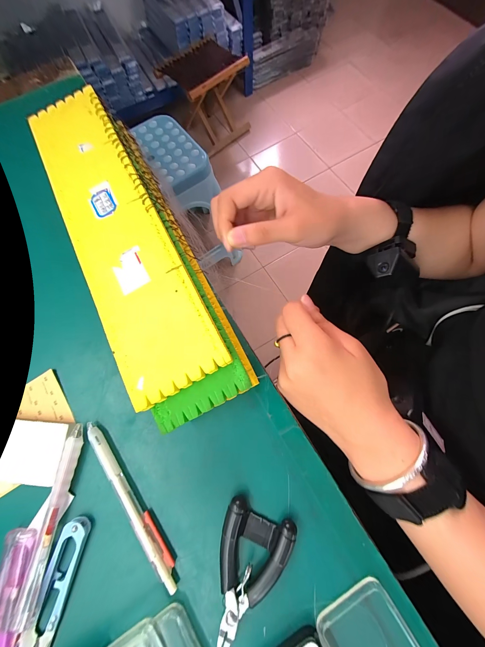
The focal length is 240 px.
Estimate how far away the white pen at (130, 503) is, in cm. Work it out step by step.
Edges: (90, 422), (175, 592)
True span across the line of sight ≈ 15.6 cm
Span in the image = √((175 - 90)² + (592 - 422)²) = 190 px
Depth = focal length × true span / span in the image = 240 × 15.6 / 190 = 19.7 cm
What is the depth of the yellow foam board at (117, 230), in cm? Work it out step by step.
Edges: (46, 109), (185, 387)
True span across the line of sight ≈ 28.6 cm
Span in the image = √((185 - 46)² + (387 - 109)²) = 311 px
Depth = focal length × true span / span in the image = 240 × 28.6 / 311 = 22.1 cm
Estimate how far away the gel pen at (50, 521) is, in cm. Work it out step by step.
Edges: (75, 424), (21, 646)
True span across the line of sight ≈ 18.2 cm
Span in the image = √((75 - 21)² + (646 - 424)²) = 228 px
Depth = focal length × true span / span in the image = 240 × 18.2 / 228 = 19.2 cm
